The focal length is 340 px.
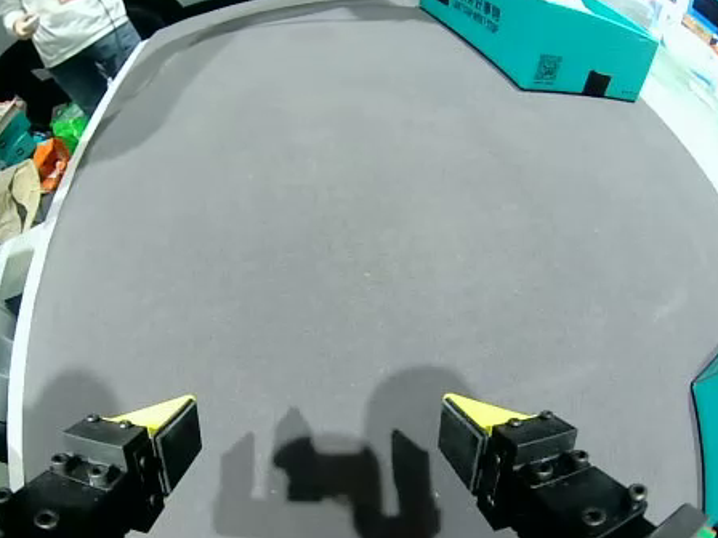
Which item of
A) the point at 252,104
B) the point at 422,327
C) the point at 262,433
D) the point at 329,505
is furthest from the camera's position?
the point at 252,104

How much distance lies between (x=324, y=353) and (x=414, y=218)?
5.00 inches

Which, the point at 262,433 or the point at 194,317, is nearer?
the point at 262,433

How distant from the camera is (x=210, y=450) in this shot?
0.18 meters

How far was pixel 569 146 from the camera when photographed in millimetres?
319

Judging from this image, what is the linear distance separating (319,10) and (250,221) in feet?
1.86

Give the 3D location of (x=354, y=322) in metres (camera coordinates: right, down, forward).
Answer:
(-0.002, 0.036, 0.225)

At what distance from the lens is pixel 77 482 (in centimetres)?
3.9

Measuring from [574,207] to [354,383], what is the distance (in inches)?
10.12

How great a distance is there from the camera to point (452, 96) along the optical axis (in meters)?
0.36

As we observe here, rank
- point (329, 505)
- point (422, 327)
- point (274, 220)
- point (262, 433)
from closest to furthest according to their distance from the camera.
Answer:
point (329, 505) → point (262, 433) → point (422, 327) → point (274, 220)

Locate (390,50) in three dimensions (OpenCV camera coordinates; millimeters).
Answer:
(55, -322, 426)

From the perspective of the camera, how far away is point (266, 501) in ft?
0.54

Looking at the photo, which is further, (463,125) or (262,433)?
(463,125)

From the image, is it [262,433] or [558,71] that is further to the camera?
[558,71]

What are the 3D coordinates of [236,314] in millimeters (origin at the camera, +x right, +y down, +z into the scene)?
(-87, 32, 229)

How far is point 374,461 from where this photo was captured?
18.0 cm

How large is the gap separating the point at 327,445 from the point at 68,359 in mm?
237

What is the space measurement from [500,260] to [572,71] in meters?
0.35

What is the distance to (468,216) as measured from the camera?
26.8 cm

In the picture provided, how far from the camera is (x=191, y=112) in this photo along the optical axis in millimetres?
366

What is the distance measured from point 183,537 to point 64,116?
2088 millimetres

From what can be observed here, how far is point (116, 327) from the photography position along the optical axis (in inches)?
8.81
